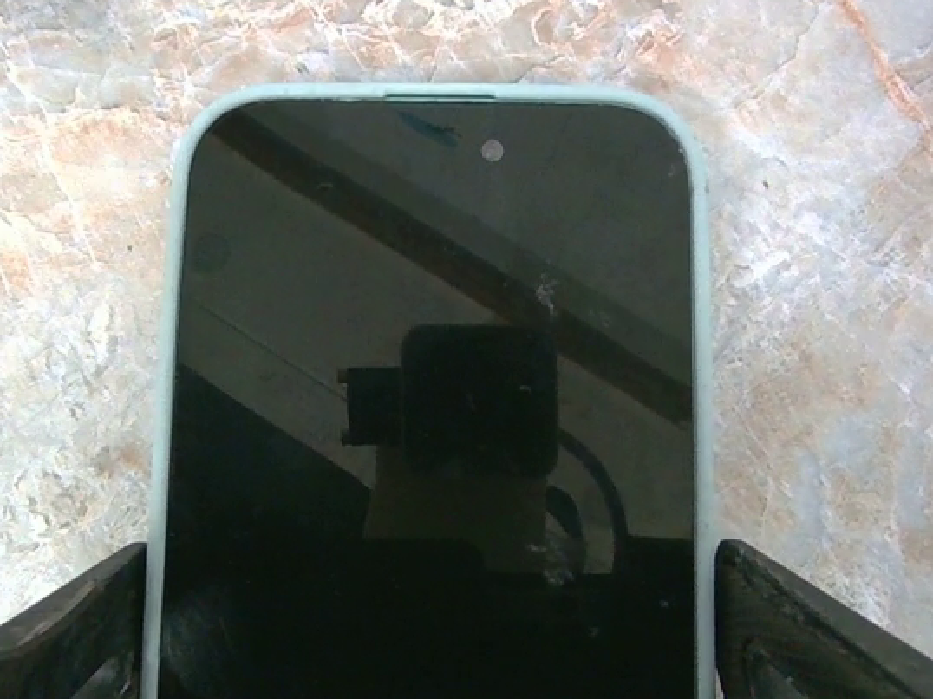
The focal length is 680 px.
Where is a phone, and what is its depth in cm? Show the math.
Pixel: (434, 526)
Edge pixels: (158, 416), (708, 416)
Apparent span = 708 - 158 = 550 px
True span ≈ 7.6 cm
Depth = focal length · true span / apparent span = 680 · 7.6 / 550 = 9.4 cm
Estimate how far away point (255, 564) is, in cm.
9.0
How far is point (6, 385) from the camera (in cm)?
10.3
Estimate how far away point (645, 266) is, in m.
0.096
